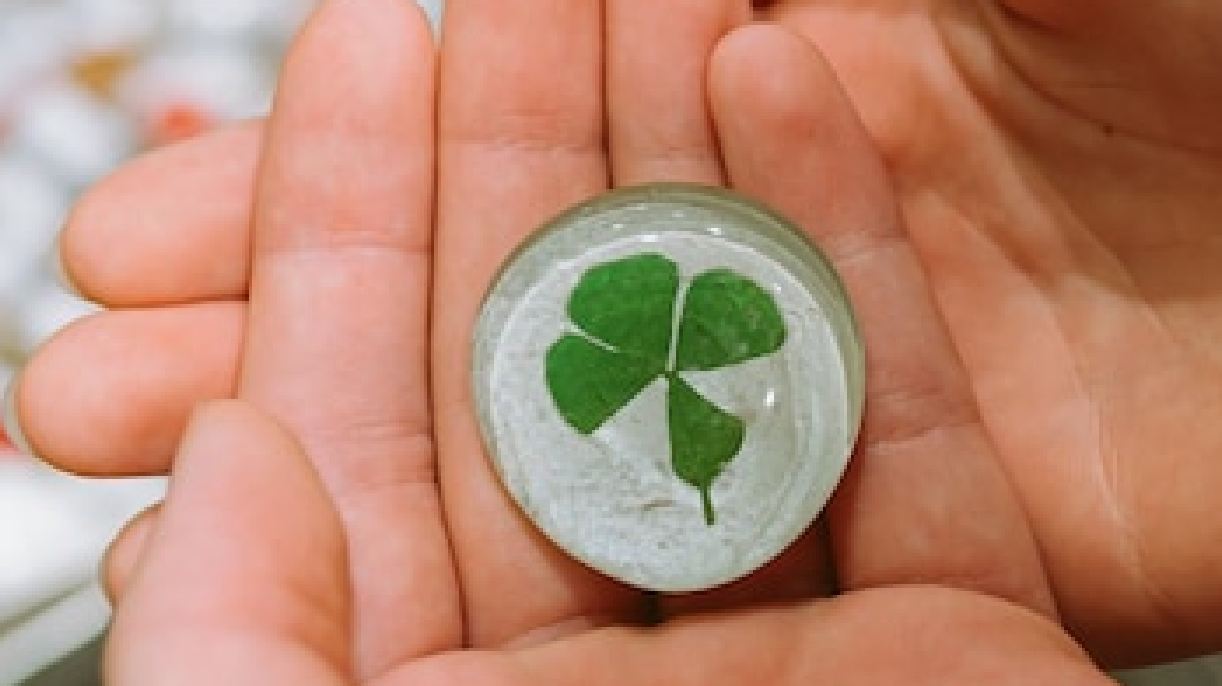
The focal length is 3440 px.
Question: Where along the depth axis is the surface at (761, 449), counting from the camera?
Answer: 29.4 cm

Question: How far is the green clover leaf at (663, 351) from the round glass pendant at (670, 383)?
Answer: 0.3 cm

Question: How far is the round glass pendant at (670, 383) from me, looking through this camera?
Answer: 29.7 cm

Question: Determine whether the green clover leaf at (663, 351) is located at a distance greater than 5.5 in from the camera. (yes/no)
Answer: yes

